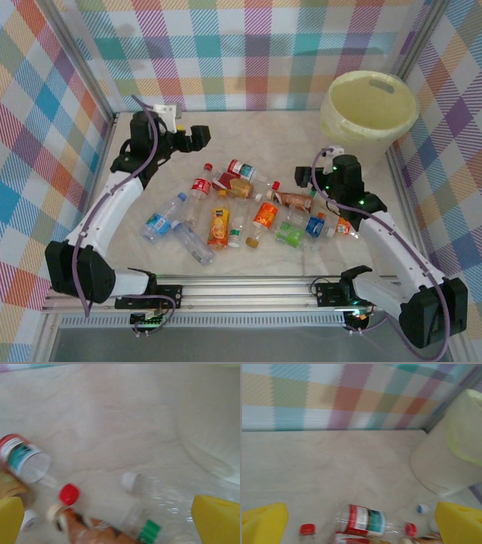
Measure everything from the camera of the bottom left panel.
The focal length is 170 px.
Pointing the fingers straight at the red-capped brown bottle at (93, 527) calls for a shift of 1 inch to the left and 5 inches down.
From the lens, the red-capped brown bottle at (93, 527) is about 9 inches away.
